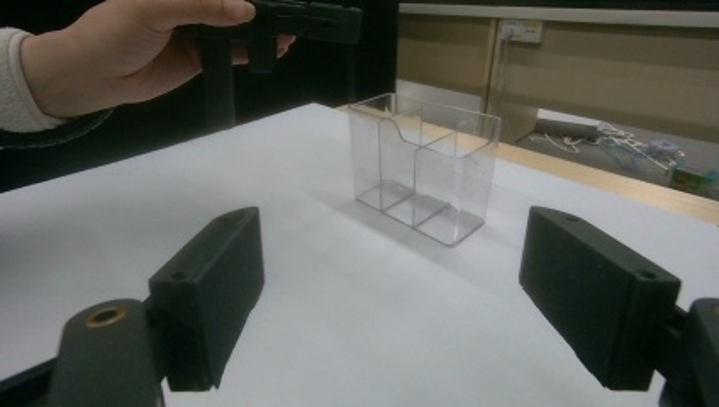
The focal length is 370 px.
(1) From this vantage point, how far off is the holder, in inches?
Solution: 11.9 in.
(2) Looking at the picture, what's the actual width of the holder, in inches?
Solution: 5.2 in.
